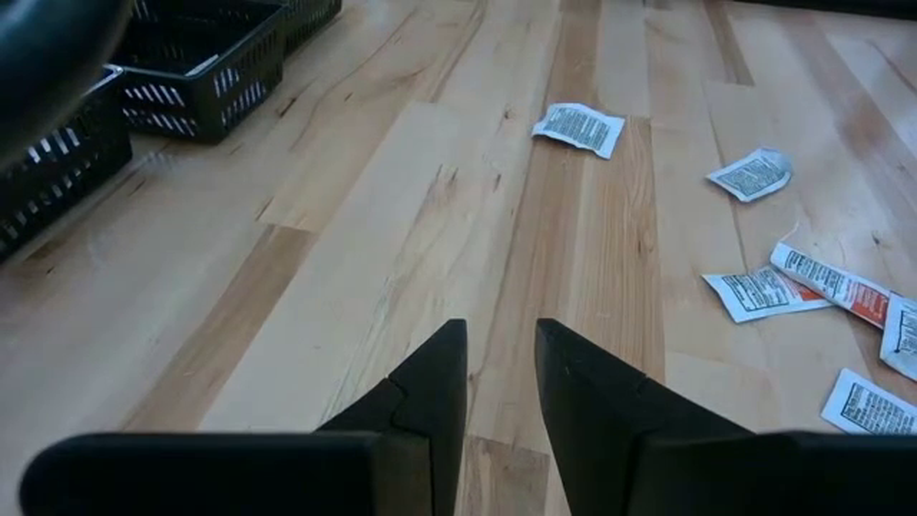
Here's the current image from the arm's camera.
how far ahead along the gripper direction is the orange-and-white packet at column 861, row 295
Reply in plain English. Looking down the gripper's axis, the fingertips are behind the orange-and-white packet at column 861, row 295 by 11.2 cm.
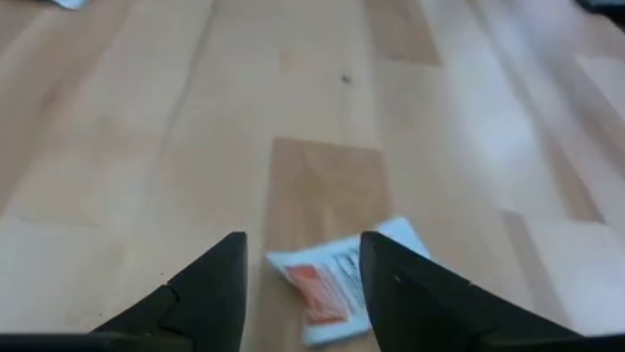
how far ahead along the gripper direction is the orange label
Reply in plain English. Looking down the gripper's axis, the fingertips are behind the orange label by 1.8 cm.
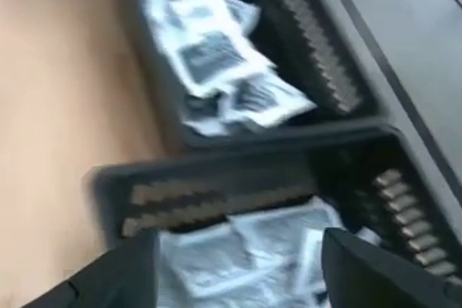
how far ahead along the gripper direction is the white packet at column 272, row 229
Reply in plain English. Looking down the gripper's axis, the fingertips are behind the white packet at column 272, row 229 by 9.1 cm.
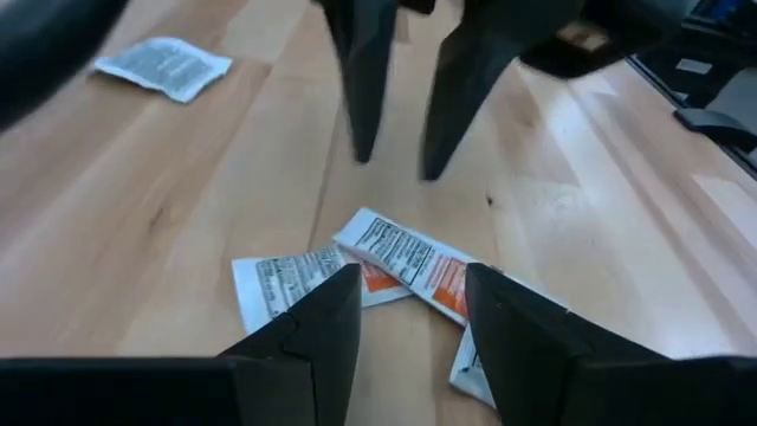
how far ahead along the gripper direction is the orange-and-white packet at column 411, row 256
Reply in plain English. Looking down the gripper's axis, the fingertips are behind the orange-and-white packet at column 411, row 256 by 3.1 cm.
